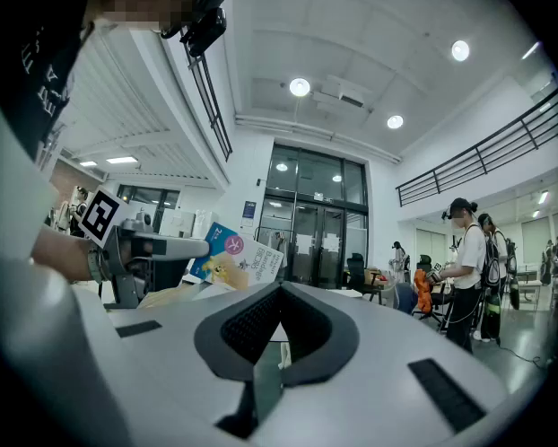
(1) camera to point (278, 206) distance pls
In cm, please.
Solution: I'd say 384.0 cm.
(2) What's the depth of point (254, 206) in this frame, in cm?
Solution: Roughly 348.7 cm.
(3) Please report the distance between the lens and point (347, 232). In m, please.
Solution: Maybe 3.920 m.
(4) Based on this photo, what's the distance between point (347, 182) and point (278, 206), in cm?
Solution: Looks like 259.3 cm.
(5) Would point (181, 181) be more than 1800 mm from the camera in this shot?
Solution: yes
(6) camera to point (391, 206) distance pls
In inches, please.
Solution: Roughly 149.4 in from the viewpoint.
